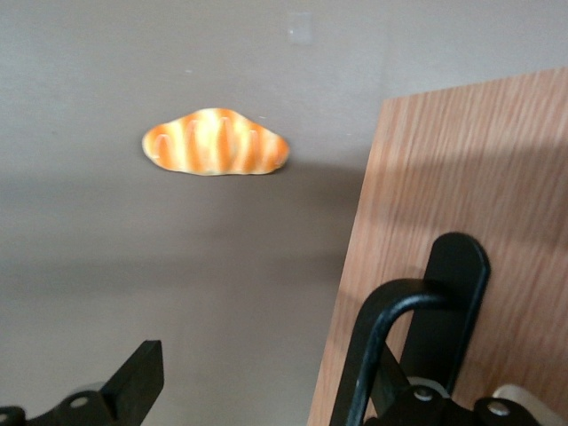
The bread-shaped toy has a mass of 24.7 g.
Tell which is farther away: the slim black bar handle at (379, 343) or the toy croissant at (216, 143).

The toy croissant.

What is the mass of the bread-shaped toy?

24.7 g

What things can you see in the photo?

A toy bread roll or croissant, a wood-grain panel with a black handle, and dark gripper fingers, against a grey surface.

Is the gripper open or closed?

The gripper is open, with its two fingers apart.

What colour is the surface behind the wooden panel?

Grey

